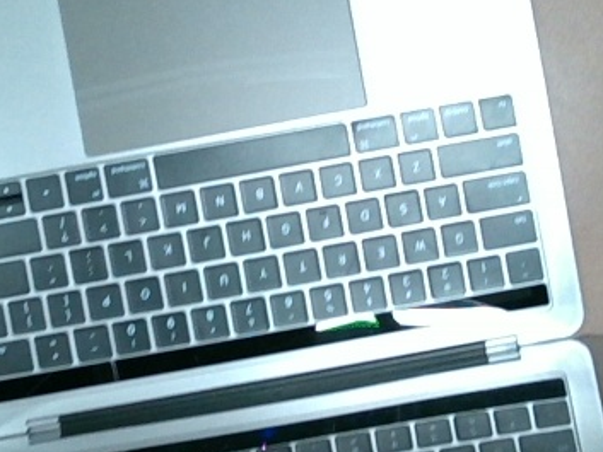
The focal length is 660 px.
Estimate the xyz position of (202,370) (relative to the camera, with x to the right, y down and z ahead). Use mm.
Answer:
(-47, 68, 303)

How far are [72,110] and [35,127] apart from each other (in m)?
0.019

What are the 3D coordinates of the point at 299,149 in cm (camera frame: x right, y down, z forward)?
(-0.2, -3.5, 31.6)

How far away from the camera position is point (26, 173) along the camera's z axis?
0.998 ft

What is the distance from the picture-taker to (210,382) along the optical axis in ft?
0.995

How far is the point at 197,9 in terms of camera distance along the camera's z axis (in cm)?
31.7

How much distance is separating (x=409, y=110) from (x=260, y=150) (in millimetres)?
72

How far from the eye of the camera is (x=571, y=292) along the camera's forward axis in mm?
321

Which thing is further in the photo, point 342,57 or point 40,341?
point 342,57

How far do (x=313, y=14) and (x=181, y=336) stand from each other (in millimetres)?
163

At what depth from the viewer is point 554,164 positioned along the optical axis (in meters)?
0.326

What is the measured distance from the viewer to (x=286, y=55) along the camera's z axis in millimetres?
319

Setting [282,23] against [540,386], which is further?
[282,23]

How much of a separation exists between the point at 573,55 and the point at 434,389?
0.569 ft

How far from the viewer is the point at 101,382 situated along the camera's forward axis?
0.299 metres

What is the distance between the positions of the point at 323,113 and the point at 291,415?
14.1 cm

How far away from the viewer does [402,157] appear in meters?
0.319

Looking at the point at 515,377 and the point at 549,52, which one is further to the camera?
the point at 549,52

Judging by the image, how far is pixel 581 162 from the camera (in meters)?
0.333

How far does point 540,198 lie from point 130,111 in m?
0.197

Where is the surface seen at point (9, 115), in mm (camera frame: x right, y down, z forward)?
(-137, -52, 306)
